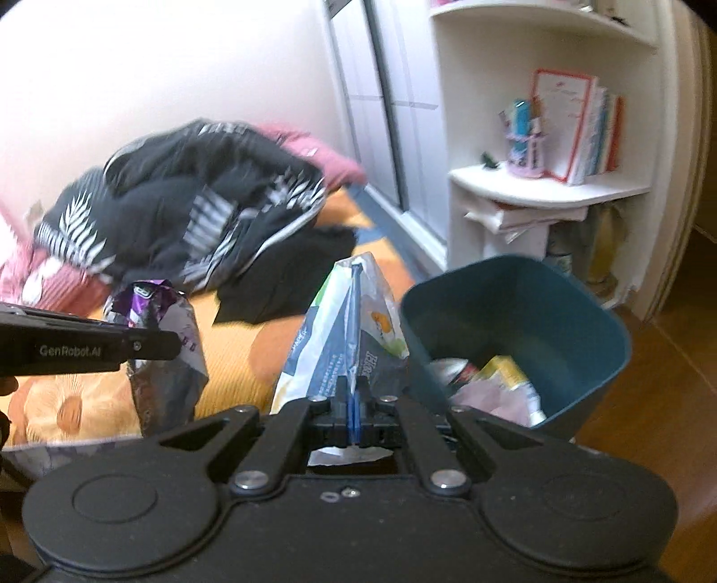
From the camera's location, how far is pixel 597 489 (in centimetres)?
4.4

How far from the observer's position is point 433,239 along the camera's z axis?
1.151 meters

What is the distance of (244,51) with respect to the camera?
1.243 m

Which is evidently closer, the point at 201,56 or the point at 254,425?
the point at 254,425

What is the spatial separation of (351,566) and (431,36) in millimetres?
837

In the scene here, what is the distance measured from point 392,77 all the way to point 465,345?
3.202 feet

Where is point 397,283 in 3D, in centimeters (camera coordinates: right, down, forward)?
(6.6, -3.3, 49.5)

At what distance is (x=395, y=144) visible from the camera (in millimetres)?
1160

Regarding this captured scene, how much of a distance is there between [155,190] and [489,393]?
2.309 feet

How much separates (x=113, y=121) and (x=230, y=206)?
1450 millimetres

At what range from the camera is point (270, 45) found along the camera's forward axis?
1263 millimetres

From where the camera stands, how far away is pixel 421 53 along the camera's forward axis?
0.711 meters

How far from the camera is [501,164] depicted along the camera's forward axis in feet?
2.424

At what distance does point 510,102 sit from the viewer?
667mm

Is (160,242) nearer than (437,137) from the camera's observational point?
Yes

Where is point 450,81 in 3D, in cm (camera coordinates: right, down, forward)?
(22.4, -51.5, 61.9)

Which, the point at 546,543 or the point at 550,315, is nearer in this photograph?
the point at 546,543

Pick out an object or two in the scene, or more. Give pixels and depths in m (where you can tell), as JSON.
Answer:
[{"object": "white-and-grey pouch", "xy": [340, 340]}, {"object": "bed", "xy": [237, 358], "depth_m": 0.444}, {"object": "white bookshelf", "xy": [546, 189], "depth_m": 0.621}, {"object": "teal bin", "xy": [596, 332], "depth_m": 0.318}]
